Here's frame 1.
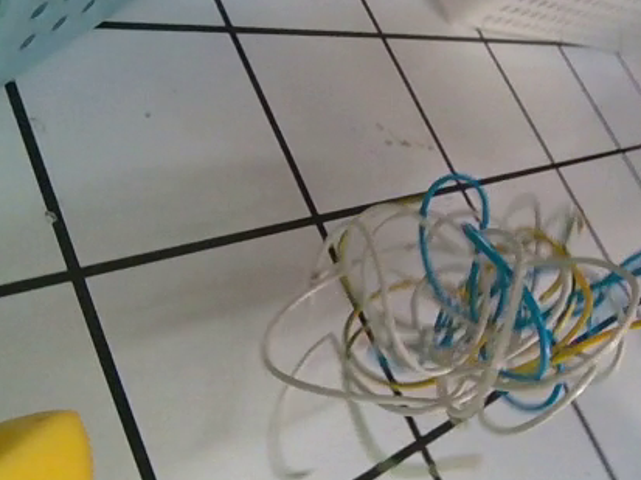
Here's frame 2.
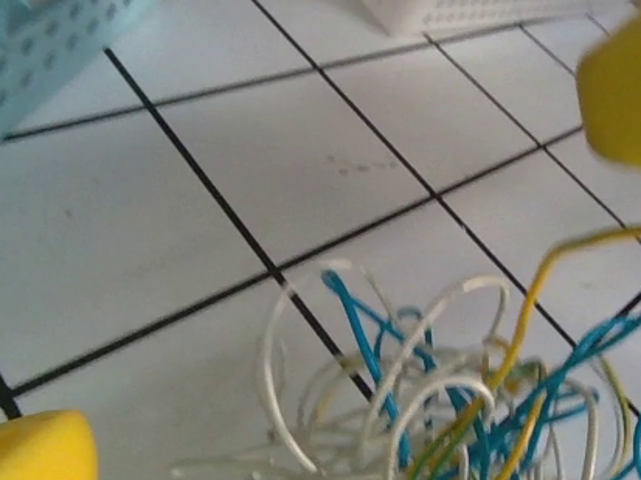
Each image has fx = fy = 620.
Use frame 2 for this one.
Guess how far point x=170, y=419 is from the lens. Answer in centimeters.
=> around 20.0cm
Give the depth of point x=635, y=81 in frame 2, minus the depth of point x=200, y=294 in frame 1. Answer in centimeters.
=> -14.5cm
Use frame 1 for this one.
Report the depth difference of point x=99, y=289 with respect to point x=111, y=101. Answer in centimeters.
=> around -3.2cm
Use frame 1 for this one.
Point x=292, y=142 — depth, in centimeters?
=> around 27.5cm
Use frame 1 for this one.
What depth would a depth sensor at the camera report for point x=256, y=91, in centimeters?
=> around 27.8cm
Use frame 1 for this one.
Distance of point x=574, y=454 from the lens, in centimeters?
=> around 28.2cm
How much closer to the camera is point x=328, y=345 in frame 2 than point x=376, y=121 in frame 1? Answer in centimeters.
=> 7.8cm
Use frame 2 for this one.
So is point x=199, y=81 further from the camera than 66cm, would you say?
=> no
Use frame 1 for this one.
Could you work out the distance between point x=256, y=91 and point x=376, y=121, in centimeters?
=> around 6.7cm
